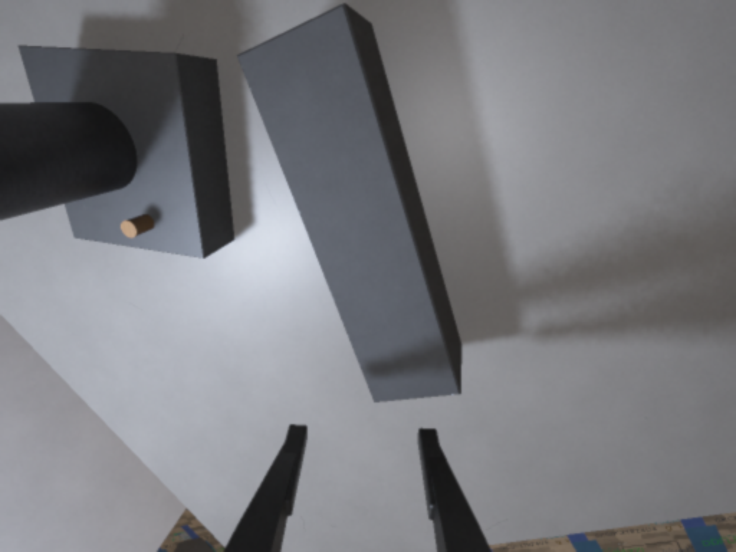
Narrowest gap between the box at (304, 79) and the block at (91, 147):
3.1 cm
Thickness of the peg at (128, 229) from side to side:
0.8 cm
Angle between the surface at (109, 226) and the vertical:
90°
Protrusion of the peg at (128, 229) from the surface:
1.1 cm
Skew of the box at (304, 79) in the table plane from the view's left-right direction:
71°
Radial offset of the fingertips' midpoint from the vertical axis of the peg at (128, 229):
13.0 cm
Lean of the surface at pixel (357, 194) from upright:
90°
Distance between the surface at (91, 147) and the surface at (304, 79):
8.7 cm
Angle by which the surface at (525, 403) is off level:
0°
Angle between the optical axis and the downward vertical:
28°
